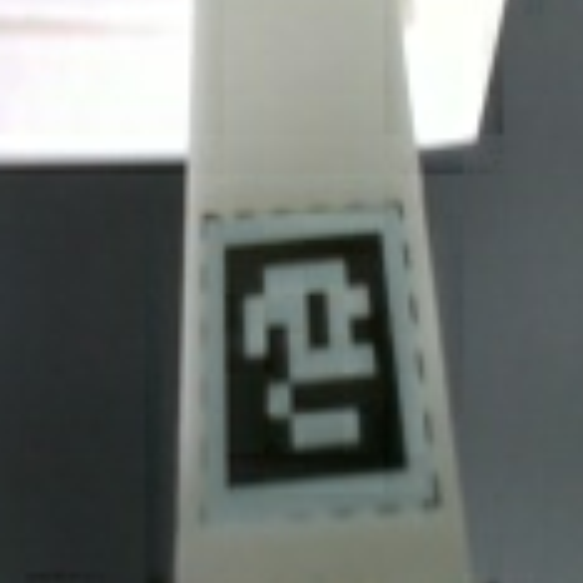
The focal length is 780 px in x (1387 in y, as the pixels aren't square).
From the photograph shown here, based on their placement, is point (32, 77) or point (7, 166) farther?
point (7, 166)

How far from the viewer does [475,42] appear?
0.619 ft

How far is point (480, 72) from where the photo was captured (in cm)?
19.2

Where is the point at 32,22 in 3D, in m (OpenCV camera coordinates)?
(-0.058, -0.034, 0.174)

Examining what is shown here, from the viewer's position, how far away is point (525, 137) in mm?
237

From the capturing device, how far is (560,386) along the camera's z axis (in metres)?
0.286

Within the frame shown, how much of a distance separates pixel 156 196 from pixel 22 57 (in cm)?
6.0

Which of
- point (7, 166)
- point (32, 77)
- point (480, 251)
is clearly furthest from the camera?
point (480, 251)

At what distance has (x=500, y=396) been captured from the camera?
284 millimetres

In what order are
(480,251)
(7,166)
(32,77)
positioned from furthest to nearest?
(480,251)
(7,166)
(32,77)

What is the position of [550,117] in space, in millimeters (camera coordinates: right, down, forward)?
(77, -29, 236)

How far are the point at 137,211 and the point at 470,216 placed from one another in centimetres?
10.3

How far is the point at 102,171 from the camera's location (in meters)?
0.224

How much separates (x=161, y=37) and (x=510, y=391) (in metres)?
0.159

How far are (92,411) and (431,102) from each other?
0.432 feet

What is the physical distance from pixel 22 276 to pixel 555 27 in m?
0.161

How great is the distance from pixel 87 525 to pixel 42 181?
0.091 m

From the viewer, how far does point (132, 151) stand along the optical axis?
187mm

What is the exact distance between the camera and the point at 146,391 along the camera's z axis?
10.29 inches

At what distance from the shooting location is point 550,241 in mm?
256

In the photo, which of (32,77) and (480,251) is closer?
(32,77)

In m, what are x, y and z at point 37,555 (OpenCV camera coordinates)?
(-0.093, 0.054, 0.289)
